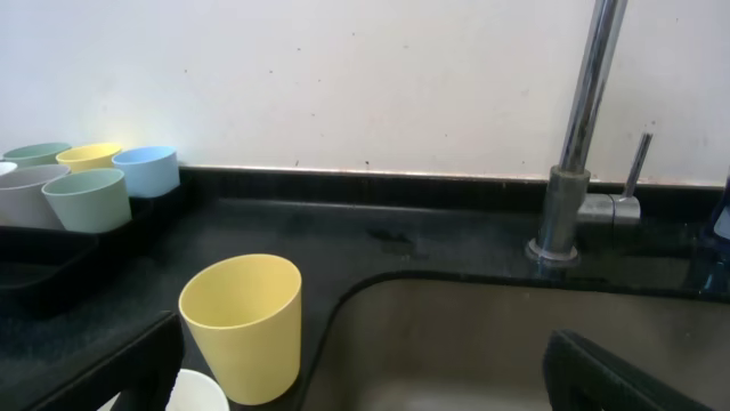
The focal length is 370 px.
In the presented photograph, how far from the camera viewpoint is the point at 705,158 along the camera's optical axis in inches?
17.59

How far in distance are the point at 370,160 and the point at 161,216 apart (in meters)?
0.274

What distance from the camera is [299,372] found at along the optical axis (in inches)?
10.70

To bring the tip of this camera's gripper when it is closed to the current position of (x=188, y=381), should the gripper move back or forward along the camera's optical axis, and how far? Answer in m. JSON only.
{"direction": "forward", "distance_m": 0.075}

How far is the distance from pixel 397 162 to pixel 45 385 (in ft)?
1.504

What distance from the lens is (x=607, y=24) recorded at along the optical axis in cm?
31.4

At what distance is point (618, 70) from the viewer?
422 mm

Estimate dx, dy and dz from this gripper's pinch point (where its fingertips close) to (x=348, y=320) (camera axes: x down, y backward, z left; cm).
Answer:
(6.9, -23.6, 1.4)

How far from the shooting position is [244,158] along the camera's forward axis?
1.746 ft

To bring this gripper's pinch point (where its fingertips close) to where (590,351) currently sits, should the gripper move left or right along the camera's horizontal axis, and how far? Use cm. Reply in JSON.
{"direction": "right", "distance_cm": 5.1}

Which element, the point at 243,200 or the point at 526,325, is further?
the point at 243,200

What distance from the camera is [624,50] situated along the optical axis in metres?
0.413

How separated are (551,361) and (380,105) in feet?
1.352

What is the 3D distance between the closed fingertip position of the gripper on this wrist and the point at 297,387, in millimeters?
191

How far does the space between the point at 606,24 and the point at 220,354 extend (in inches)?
15.40

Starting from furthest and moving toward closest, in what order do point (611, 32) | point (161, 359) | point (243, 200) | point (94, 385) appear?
point (243, 200), point (611, 32), point (161, 359), point (94, 385)

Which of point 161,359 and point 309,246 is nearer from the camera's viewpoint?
point 161,359

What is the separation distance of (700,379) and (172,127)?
26.07 inches

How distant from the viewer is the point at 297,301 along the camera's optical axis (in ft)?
0.780

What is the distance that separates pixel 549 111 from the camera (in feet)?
1.463

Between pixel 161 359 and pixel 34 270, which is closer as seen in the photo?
pixel 161 359

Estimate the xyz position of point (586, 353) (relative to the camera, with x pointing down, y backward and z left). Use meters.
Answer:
(0.032, -0.084, -0.050)

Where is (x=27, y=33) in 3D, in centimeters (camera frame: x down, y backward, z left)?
(-23.6, -50.1, 45.1)

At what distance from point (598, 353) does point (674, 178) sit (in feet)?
1.677

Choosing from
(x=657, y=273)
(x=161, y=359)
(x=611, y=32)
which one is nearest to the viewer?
(x=161, y=359)

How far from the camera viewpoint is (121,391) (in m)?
0.070

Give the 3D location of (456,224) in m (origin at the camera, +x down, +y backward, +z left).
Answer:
(0.019, -0.459, -0.115)
